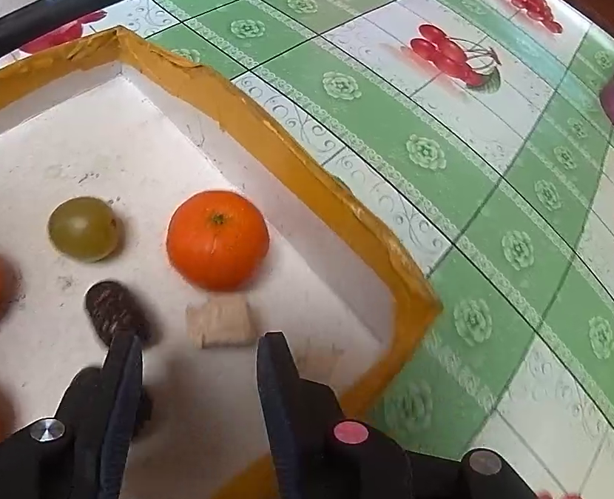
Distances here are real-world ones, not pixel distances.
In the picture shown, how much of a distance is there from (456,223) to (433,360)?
6.7 cm

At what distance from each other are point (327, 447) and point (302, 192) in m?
0.09

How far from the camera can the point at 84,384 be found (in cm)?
8.3

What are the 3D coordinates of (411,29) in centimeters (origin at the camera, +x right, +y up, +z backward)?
(7.9, 14.7, -28.3)

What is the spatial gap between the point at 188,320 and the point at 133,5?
20.0 centimetres

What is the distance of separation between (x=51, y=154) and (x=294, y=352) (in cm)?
13.1

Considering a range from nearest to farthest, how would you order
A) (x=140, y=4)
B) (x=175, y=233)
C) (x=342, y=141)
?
(x=175, y=233) → (x=342, y=141) → (x=140, y=4)

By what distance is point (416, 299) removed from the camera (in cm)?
13.1

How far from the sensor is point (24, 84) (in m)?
0.16

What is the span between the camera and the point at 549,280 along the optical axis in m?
0.20

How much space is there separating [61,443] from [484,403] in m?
0.15

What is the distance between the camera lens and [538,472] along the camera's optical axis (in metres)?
0.16

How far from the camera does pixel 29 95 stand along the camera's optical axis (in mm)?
168

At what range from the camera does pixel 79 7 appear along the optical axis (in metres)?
0.22

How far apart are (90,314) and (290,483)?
0.316 ft

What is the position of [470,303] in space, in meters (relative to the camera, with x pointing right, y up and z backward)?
(0.071, -0.023, -0.186)

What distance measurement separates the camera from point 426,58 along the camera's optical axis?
0.878 feet

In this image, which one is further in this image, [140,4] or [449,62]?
[449,62]

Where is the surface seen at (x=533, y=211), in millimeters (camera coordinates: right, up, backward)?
(124, 18, -223)

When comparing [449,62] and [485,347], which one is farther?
[449,62]

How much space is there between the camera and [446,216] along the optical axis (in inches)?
8.08

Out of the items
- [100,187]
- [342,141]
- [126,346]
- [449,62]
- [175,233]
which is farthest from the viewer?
[449,62]

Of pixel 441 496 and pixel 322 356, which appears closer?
pixel 441 496
